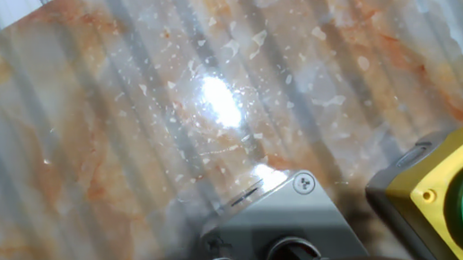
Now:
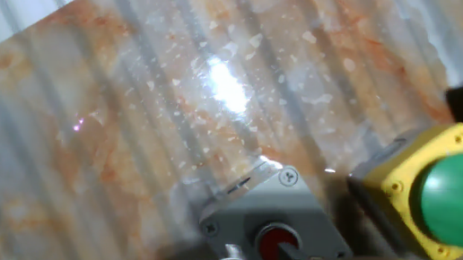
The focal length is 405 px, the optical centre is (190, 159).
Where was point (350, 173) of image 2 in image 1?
[367, 183]
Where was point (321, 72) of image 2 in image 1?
[332, 71]
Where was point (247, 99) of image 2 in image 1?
[250, 102]
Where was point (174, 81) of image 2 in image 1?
[169, 83]
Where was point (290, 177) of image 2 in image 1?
[306, 183]
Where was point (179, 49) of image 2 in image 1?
[175, 49]
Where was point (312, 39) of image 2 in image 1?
[322, 35]
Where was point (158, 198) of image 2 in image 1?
[153, 216]
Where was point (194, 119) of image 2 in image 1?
[192, 126]
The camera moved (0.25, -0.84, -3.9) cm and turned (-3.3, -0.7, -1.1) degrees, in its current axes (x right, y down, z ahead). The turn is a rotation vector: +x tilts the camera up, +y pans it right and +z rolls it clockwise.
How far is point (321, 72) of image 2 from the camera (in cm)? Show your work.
Match in image 1: (332, 71)
Lens distortion: small
Corrected for the turn = (332, 71) rotated by (3.3, 0.7, 1.1) degrees = (342, 49)
Shift in y = 49 - 72 = -23 px
Pixels from centre = 49 - 159 = -110 px
Depth = (focal length × move down - pixels from centre × move ahead) / shift = (405 × (-0.84) - (-110) × (-3.9)) / (-23) = (-340.2 - 429) / (-23) = -769.2 / (-23) = 33.4 cm
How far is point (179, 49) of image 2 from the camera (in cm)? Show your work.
Match in image 1: (175, 49)
Lens distortion: small
Corrected for the turn = (175, 49) rotated by (3.3, 0.7, 1.1) degrees = (182, 23)
Shift in y = 23 - 49 = -26 px
Pixels from centre = 23 - 159 = -136 px
Depth = (focal length × move down - pixels from centre × move ahead) / shift = (405 × (-0.84) - (-136) × (-3.9)) / (-26) = (-340.2 - 530.4) / (-26) = -870.6 / (-26) = 33.5 cm
